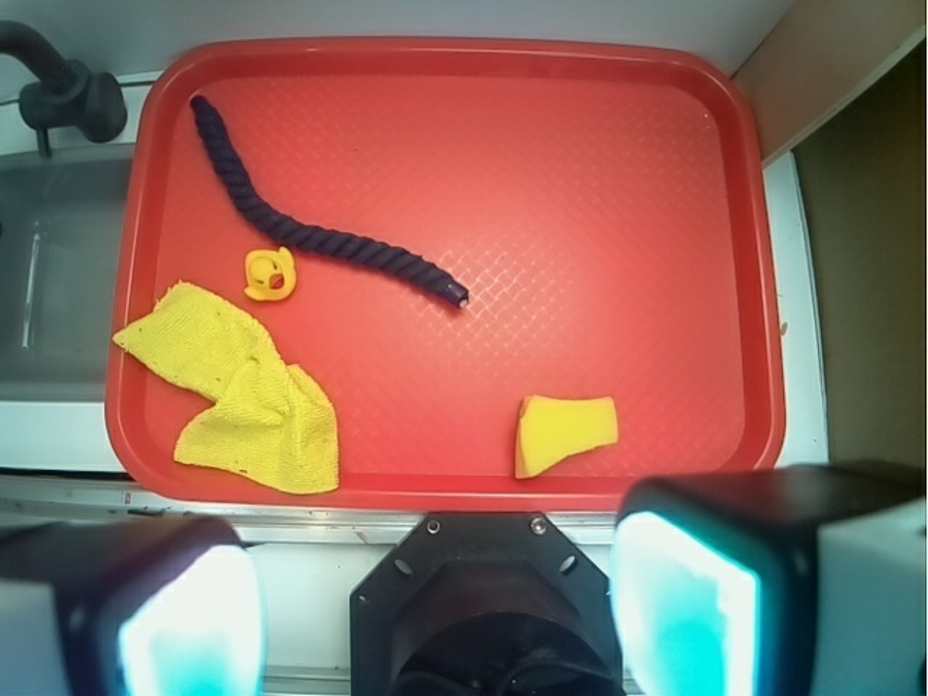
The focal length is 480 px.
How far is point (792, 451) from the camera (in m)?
0.295
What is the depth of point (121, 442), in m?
0.278
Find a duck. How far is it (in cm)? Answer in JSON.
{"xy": [268, 274], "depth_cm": 28.1}
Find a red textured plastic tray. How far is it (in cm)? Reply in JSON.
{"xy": [579, 174], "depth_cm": 30.7}
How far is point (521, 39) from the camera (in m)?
0.309
